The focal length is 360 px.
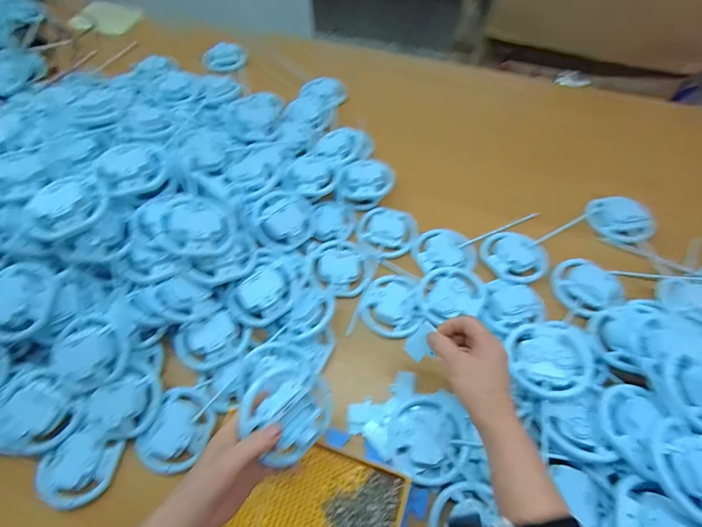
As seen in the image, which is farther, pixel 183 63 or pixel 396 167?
pixel 183 63

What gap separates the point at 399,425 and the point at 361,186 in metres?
0.392

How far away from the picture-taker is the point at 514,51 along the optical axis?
1.249 metres

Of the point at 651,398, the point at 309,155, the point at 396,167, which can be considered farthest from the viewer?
the point at 396,167

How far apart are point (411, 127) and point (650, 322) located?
59.4 centimetres

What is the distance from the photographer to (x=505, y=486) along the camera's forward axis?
0.302 meters

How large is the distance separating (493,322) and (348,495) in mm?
312

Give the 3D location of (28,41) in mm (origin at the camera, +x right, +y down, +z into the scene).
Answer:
(-919, -632, 1019)

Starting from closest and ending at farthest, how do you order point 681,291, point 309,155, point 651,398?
point 651,398, point 681,291, point 309,155

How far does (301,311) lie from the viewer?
52.7 cm

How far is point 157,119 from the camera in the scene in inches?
25.20

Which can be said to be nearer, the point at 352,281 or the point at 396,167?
the point at 352,281

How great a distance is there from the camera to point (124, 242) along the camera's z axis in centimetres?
52.9

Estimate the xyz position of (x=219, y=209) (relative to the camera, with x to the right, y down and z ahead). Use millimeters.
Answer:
(-198, -82, 538)

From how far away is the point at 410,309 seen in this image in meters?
0.563

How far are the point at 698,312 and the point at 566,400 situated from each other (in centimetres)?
24.7

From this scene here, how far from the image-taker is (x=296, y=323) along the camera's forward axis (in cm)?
52.5

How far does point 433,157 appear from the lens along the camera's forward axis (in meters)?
0.840

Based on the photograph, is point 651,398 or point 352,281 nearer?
point 651,398

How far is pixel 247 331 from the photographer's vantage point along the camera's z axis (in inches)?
21.02

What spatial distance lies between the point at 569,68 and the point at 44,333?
1.612 meters

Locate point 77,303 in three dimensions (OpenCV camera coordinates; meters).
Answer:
(-0.392, 0.057, 0.514)

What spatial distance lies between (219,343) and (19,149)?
43.9 cm
